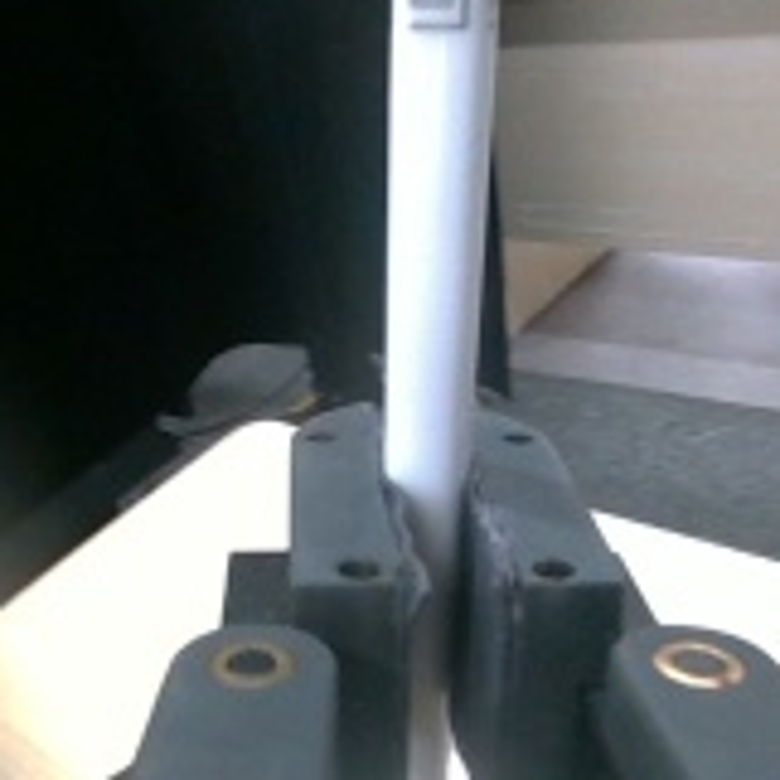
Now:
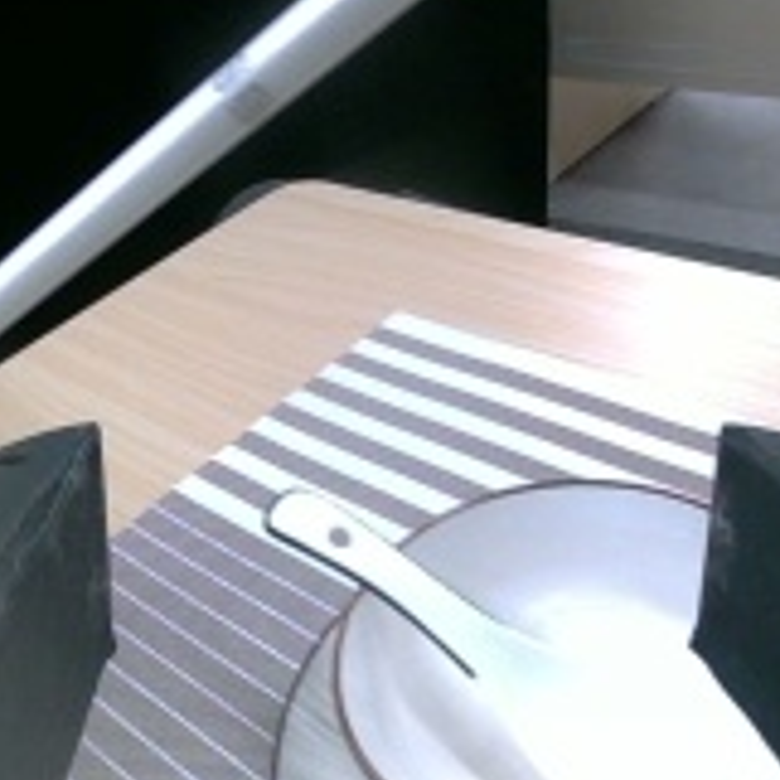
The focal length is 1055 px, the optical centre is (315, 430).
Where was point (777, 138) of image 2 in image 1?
[728, 284]
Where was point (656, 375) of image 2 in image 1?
hidden
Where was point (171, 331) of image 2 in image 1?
[141, 586]
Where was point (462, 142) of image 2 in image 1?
hidden
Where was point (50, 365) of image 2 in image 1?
[29, 623]
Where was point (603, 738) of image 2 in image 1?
out of view
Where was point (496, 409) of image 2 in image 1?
hidden
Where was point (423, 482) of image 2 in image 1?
hidden
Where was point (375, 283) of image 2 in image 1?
hidden
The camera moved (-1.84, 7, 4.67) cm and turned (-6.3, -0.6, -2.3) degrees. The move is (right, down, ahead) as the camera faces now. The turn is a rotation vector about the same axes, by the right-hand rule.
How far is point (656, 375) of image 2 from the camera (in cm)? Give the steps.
In image 1: hidden, so can't triangulate
Depth ≈ 43.6 cm
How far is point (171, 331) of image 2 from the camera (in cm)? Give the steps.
In image 1: (141, 586)
Lens distortion: small
Without the rotation = (141, 586) rotated by (6.3, 0.6, 2.3) degrees = (150, 462)
Shift in y = 462 − 331 = 131 px
Pixels from centre = 462 − 430 = 32 px
Depth = (focal length × move down − pixels from centre × move ahead) / shift = (1055 × 7 − 32 × 4.67) / 131 = (7385 − 149.44) / 131 = 7235.56 / 131 = 55.2 cm
